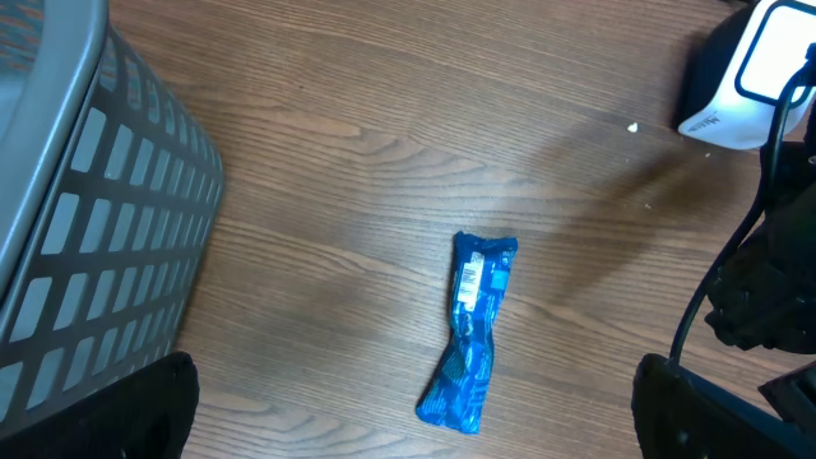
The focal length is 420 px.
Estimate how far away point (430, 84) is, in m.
0.424
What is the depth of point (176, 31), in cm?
40.6
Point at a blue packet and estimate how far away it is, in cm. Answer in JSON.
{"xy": [451, 402], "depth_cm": 38.2}
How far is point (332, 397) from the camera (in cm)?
40.2
